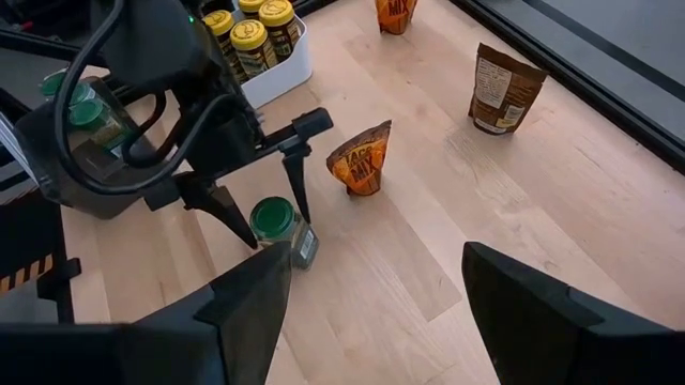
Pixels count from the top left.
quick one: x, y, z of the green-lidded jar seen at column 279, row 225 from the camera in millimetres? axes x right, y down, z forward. (-61, 30, 335)
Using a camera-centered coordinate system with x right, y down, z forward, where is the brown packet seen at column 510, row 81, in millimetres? (187, -126, 390)
